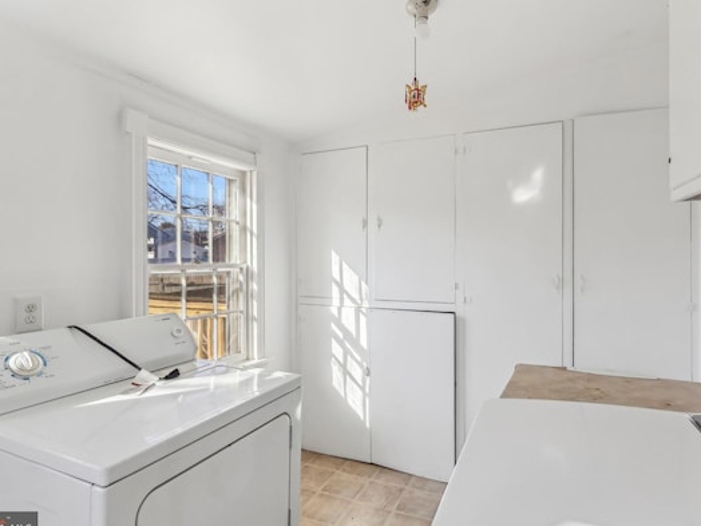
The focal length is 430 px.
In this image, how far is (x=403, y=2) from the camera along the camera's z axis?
172cm

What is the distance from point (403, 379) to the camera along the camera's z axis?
284 centimetres

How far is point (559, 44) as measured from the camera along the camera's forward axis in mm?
2181

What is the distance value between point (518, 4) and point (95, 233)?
2061 mm

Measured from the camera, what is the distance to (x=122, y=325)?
5.99ft

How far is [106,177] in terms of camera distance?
6.47 feet

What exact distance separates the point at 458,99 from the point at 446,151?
33 cm

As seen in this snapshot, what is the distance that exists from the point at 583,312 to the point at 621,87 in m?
1.28

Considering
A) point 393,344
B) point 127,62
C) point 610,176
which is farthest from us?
point 393,344

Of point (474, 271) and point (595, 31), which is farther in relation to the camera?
point (474, 271)

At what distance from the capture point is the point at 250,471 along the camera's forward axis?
1.47 metres

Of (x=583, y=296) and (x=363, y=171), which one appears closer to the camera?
(x=583, y=296)

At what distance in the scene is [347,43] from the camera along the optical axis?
200cm

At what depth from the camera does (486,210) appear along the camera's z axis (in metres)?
2.62

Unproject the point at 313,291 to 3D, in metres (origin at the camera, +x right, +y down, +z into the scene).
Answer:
(-0.26, 0.20, 3.18)

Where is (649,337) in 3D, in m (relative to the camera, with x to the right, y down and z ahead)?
(1.60, 0.40, 2.25)

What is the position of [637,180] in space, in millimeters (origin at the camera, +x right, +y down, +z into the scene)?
(1550, -448, 2256)

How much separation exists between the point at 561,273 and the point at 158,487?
2194 millimetres

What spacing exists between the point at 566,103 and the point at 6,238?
2.76m

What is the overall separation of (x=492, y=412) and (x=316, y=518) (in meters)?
1.70

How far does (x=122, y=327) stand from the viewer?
182 centimetres

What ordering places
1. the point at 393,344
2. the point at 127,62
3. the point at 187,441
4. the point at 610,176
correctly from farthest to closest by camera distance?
the point at 393,344
the point at 610,176
the point at 127,62
the point at 187,441

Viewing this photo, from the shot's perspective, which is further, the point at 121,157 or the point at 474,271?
the point at 474,271
